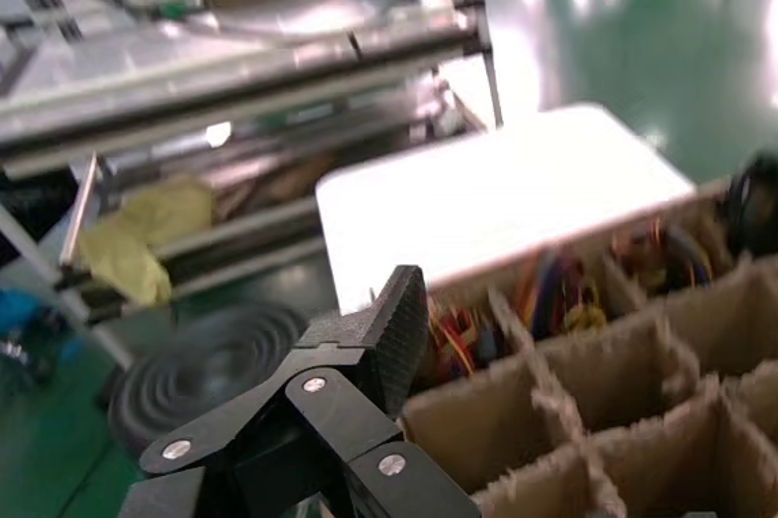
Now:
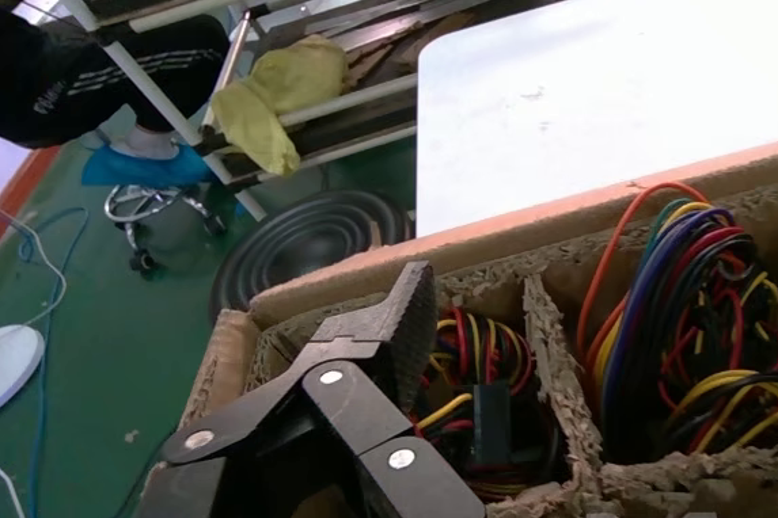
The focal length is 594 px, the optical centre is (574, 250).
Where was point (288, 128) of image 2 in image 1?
[161, 258]
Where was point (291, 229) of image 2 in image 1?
[190, 345]
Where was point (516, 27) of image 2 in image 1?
[396, 167]
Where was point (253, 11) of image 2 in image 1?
[100, 157]
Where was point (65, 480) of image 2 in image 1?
out of view
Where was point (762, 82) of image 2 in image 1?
[582, 200]
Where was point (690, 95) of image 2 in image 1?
[535, 211]
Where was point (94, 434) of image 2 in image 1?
out of view
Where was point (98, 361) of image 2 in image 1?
out of view
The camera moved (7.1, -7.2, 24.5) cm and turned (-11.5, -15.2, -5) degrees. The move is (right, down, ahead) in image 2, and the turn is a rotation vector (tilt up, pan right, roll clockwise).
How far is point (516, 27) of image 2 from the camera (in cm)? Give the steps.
In image 1: (396, 167)
Lens distortion: small
Without the rotation = (396, 167) rotated by (11.5, 15.2, 5) degrees = (567, 37)
Shift in x = 567 - 516 = 51 px
Pixels from centre = 567 - 574 = -7 px
Depth = (focal length × move right - pixels from centre × move ahead) / shift = (594 × 7.1 - (-7) × 24.5) / 51 = (4217.4 - (-171.5)) / 51 = 4388.9 / 51 = 86.1 cm
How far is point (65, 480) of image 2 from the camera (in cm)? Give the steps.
In image 1: out of view, so can't triangulate
Depth by eye ≈ 143.1 cm
